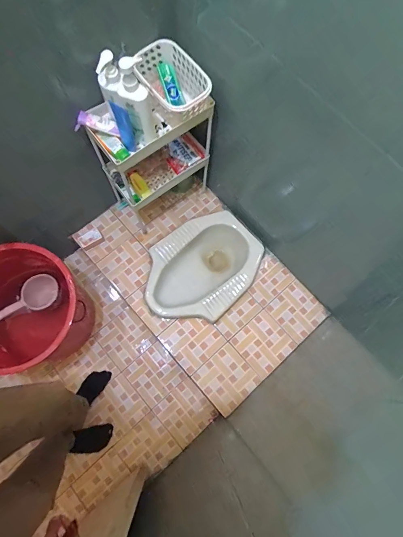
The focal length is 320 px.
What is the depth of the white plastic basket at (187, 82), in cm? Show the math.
Edge pixels: (149, 44), (196, 114)
Real size ≈ 23.9 cm
Size in pixels = √((196 - 149)² + (114 - 44)²) = 84 px
Depth = focal length × real size / size in pixels = 320 × 23.9 / 84 = 91.0 cm
